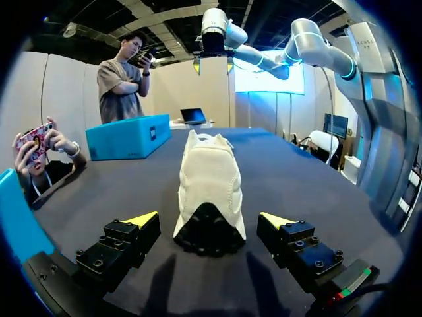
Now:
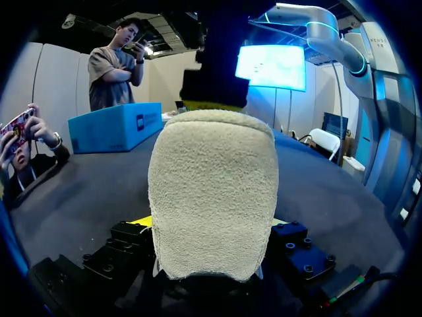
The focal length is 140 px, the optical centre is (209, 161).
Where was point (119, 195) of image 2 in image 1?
[144, 191]
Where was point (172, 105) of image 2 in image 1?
[177, 113]
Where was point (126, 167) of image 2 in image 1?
[145, 171]
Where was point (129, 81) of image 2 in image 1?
[137, 92]
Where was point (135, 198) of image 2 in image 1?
[158, 193]
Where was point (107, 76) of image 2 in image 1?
[117, 88]
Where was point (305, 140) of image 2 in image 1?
[306, 143]
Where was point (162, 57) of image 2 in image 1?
[165, 66]
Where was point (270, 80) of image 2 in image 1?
[270, 85]
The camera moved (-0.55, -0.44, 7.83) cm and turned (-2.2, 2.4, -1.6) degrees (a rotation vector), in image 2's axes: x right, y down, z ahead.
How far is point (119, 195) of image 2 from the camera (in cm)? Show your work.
Same point in image 1: (144, 191)
Lens distortion: too large to triangulate
Depth by eye ≈ 18.5 cm
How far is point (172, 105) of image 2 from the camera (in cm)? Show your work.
Same point in image 1: (177, 113)
Lens distortion: too large to triangulate
Depth by eye ≈ 233.9 cm
